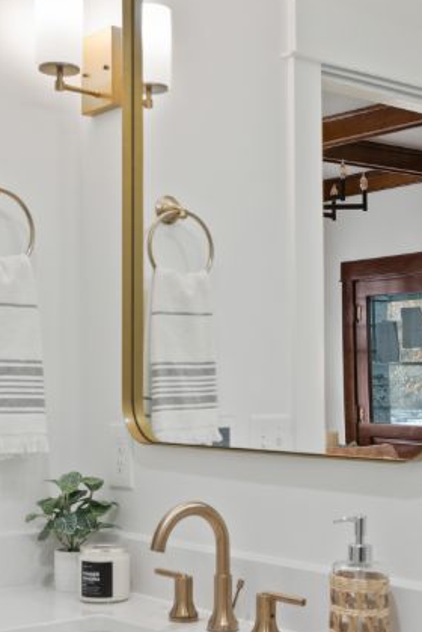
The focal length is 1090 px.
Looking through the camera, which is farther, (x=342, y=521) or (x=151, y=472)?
(x=151, y=472)

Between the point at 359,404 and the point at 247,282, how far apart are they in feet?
1.08

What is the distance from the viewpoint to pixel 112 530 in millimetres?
2086

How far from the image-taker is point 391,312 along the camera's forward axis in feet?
5.13

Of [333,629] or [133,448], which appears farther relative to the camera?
[133,448]

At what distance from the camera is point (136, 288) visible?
6.77ft

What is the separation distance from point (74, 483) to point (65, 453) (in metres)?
0.15

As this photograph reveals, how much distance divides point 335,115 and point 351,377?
15.4 inches

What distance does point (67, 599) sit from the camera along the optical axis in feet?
6.40

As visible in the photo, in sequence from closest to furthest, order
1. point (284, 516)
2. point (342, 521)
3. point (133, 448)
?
point (342, 521), point (284, 516), point (133, 448)

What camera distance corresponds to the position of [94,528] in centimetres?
203

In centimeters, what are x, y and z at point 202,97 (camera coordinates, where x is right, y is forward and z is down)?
(-1, 193, -37)

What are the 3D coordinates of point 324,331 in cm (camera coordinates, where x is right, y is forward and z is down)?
(17, 165, 2)

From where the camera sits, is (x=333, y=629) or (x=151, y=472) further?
(x=151, y=472)

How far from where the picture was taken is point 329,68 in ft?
5.44

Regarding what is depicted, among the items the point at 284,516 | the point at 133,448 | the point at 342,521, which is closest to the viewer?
the point at 342,521

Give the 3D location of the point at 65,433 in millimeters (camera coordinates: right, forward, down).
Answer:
(-289, 2178, 236)

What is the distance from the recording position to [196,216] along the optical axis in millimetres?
1936

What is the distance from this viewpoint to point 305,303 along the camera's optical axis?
5.54 feet

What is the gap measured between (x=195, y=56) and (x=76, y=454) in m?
0.80

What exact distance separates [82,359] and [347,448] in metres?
0.76

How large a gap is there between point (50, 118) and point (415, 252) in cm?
95

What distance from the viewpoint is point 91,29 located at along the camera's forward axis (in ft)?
7.32
